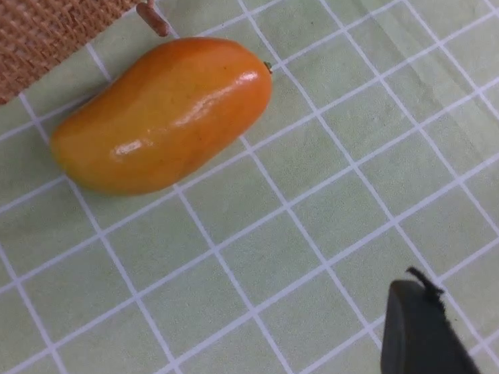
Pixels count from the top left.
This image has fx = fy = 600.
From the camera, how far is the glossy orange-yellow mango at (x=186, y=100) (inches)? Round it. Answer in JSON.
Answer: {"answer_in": 11}
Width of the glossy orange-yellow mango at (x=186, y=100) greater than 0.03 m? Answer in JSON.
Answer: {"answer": true}
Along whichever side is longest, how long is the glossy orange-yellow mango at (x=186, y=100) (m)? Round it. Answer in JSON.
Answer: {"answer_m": 0.11}
